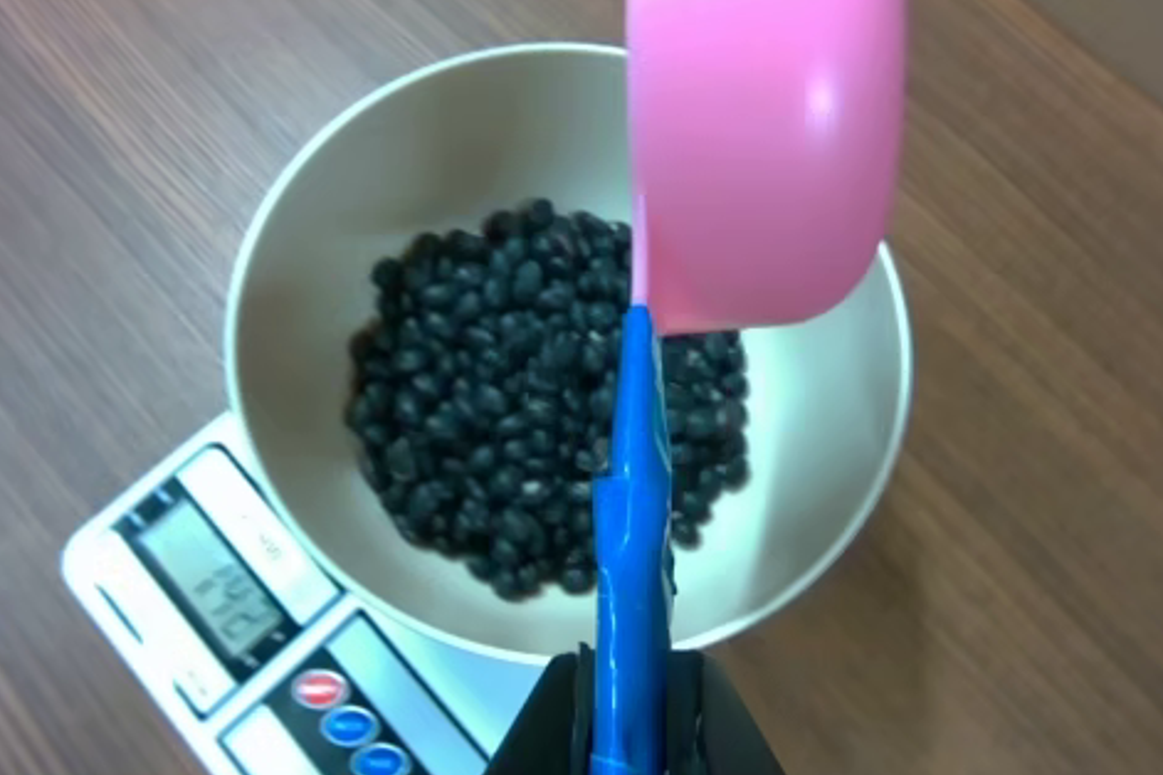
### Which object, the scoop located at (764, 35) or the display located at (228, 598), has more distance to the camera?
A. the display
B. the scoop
A

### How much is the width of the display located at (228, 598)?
1.9 centimetres.

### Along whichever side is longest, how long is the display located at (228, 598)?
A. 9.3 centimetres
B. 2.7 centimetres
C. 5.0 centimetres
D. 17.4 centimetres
C

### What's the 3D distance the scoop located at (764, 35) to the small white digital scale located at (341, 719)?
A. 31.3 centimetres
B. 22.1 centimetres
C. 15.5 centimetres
B

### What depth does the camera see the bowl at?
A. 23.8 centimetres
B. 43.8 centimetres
A

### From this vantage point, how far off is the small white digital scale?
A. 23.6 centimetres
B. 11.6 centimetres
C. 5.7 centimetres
A

